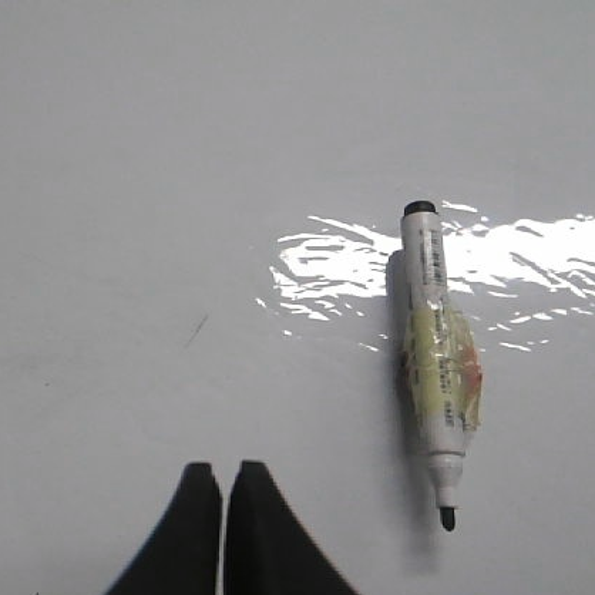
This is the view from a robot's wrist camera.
- From the wrist camera view, how far is the light glare near (537, 249) from the fingertips?
1: 24.1cm
2: 17.1cm
- 1
- Where do I need to move, side to side and up and down, to be pointing at the whiteboard near (53, 214)?
1: 7.6cm to the left / 0.1cm up
2: 7.6cm to the right / 0.1cm up
- 1
- What advance is still needed to bring the fingertips level with the whiteboard near (53, 214)?
1: 22.5cm
2: 36.1cm
- 1
